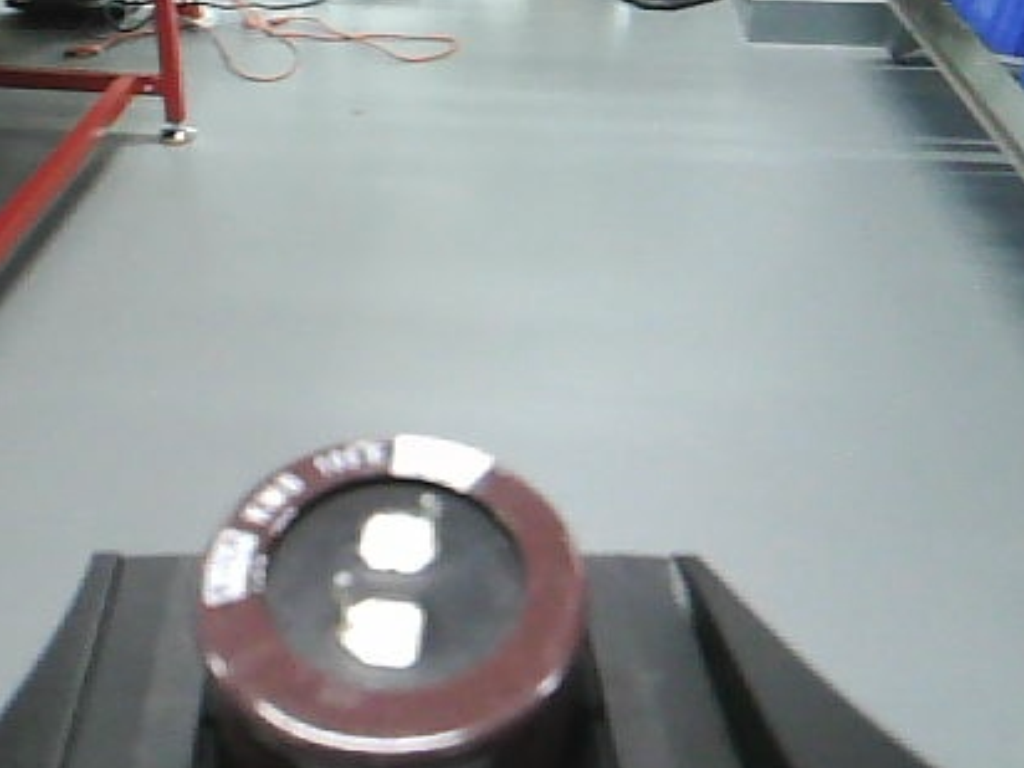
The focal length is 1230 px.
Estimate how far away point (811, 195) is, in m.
2.43
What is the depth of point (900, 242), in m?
2.27
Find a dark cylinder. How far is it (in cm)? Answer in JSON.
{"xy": [391, 612], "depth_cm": 9.7}
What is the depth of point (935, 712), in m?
1.40
